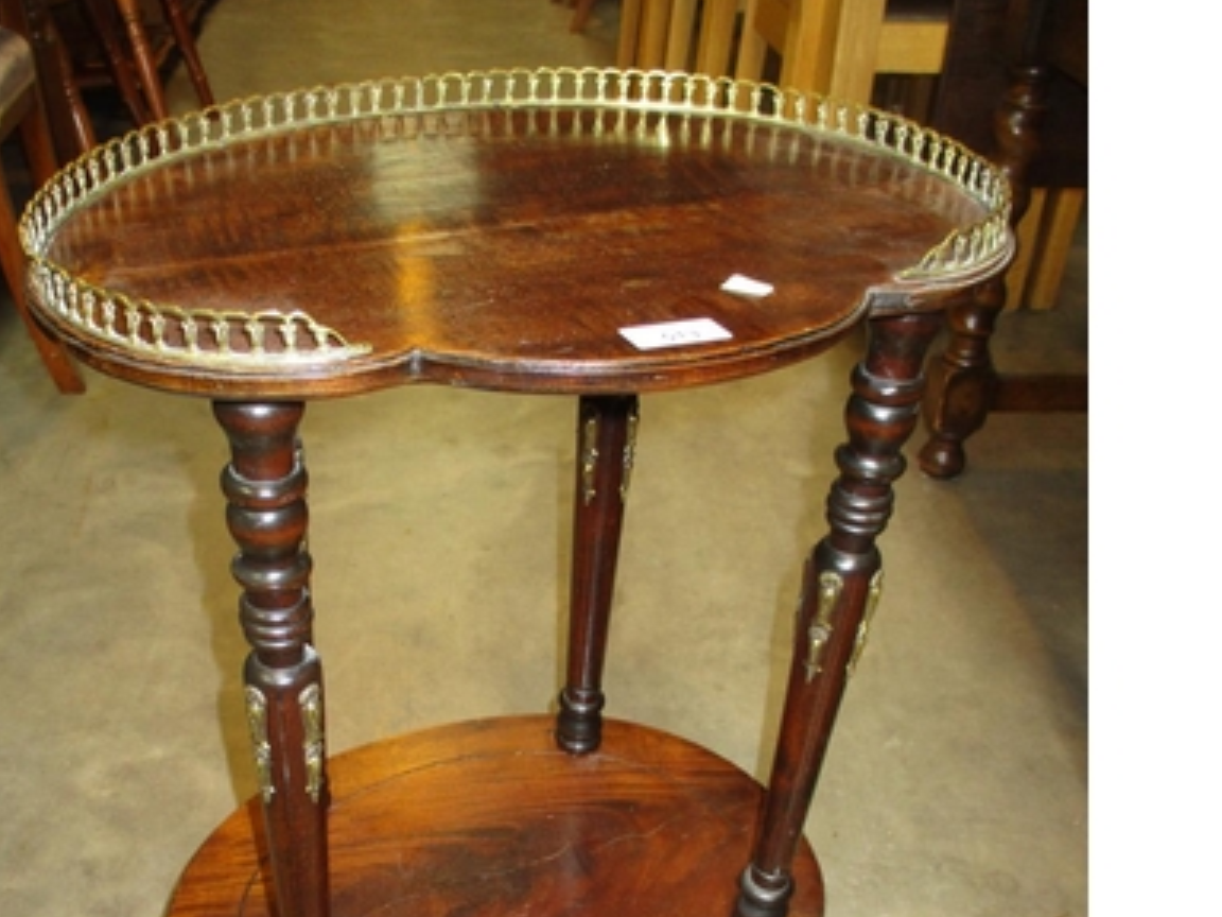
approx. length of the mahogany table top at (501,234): 0.61 meters
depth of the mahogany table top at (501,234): 1.26 meters
